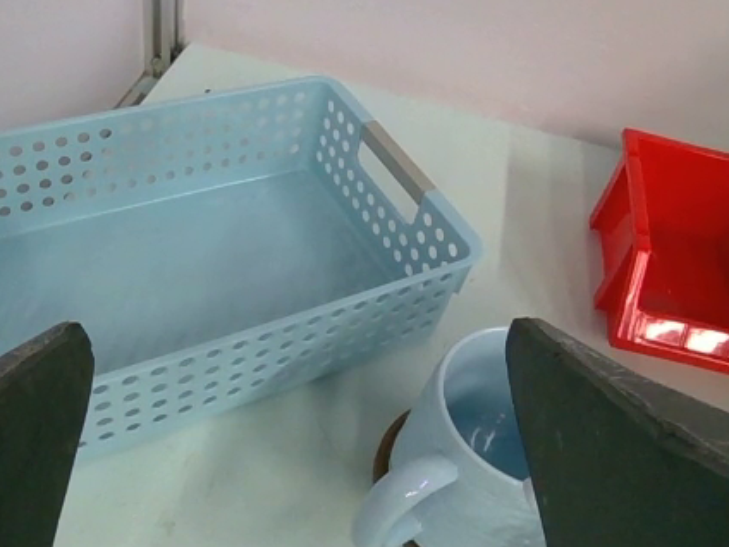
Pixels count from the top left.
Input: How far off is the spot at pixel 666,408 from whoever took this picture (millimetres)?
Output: 98 mm from the camera.
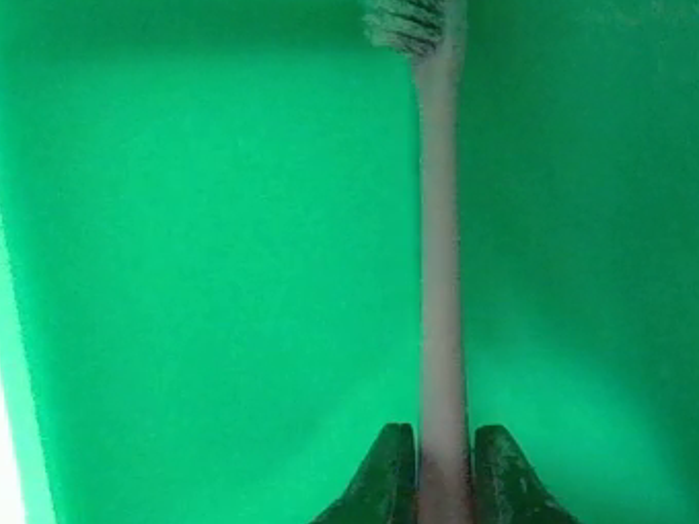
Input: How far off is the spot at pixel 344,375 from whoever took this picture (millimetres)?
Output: 142 mm from the camera.
